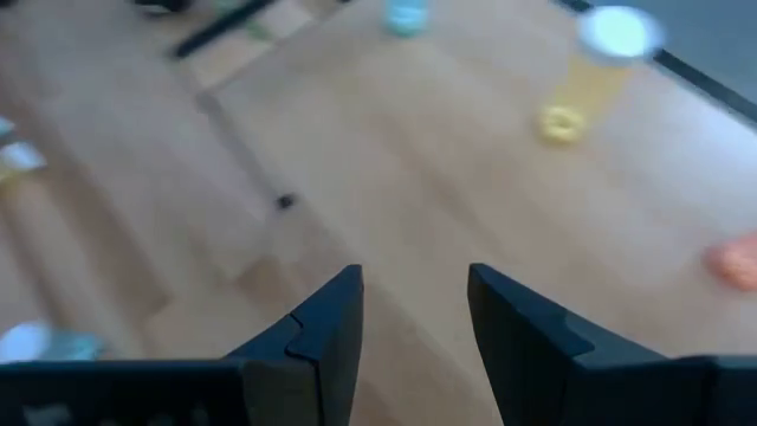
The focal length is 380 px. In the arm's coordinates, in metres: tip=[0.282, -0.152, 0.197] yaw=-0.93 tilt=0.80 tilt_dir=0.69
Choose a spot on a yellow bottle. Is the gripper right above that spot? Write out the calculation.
Yellow bottle: pixel (621, 37)
Where the gripper would land: (417, 317)
Error right in the picture ≈ 0.077 m
Error up in the picture ≈ 0.090 m
Picture right, in the arm's axes = (cos(yaw), sin(yaw)) = (cos(-0.93), sin(-0.93)) = (0.598, -0.802)
Picture up, in the arm's axes = (-sin(yaw), cos(yaw)) = (0.802, 0.598)
Move = error right × picture right + error up × picture up = 0.077 × (0.598, -0.802) + 0.090 × (0.802, 0.598) = (0.118, -0.008) m
Target = tip + move = (0.282, -0.152) + (0.118, -0.008) = (0.400, -0.160) m
Length of the move = √(0.118² + (-0.008)²) = 0.118 m
Lined up (within 0.02 m)? 0.118 ≥ 0.02, so no
